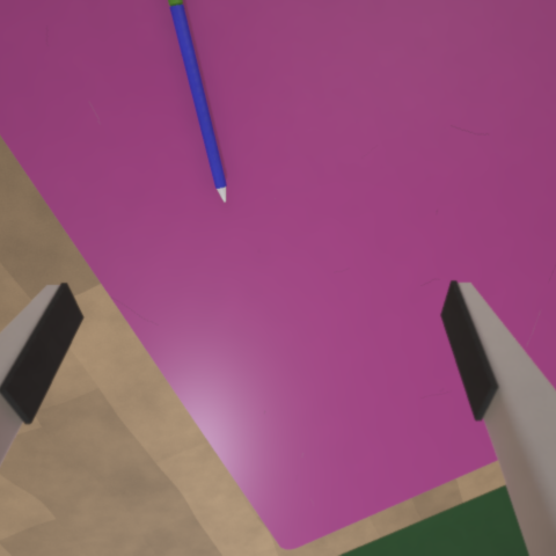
* **gripper approach offset of the pen:** 175 millimetres
* **the point at x=72, y=550 approach-axis distance ahead of gripper:** 53 millimetres
* **side shift to align with the pen:** 47 millimetres to the left
* **the point at x=327, y=257 forward distance from tips along the tool axis:** 168 millimetres
* **the point at x=194, y=492 forward offset from the gripper tips along the tool axis:** 87 millimetres
